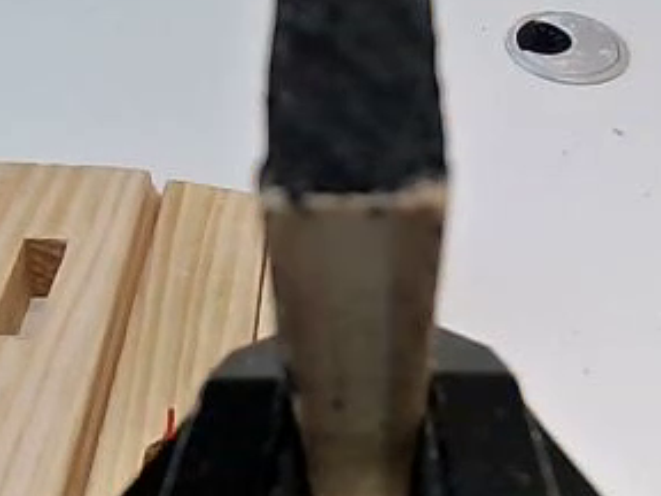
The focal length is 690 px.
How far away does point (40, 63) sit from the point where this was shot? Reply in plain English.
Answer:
The camera is separated from point (40, 63) by 31.5 centimeters.
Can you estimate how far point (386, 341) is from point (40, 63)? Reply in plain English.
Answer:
In the real scene, point (40, 63) and point (386, 341) are separated by 29.9 centimeters, point to point.
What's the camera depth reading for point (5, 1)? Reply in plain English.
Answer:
The depth of point (5, 1) is 34.6 centimeters.
